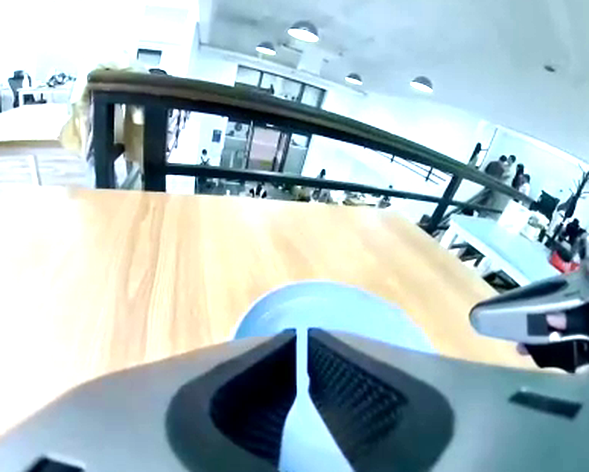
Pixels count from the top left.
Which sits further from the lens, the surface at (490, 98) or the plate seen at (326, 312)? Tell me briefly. The surface at (490, 98) lies farther out.
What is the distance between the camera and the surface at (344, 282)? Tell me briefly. Its depth is about 0.413 m.
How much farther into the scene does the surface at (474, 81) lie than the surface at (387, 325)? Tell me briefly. Roughly 3.207 m farther from the camera.
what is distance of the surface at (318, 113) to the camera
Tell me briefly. The camera is 0.604 m from the surface at (318, 113).
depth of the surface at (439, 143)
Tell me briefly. 4.855 m or so.
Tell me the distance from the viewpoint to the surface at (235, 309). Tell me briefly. About 0.305 m from the camera.
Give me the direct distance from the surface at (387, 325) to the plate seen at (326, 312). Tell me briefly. About 0.089 m.
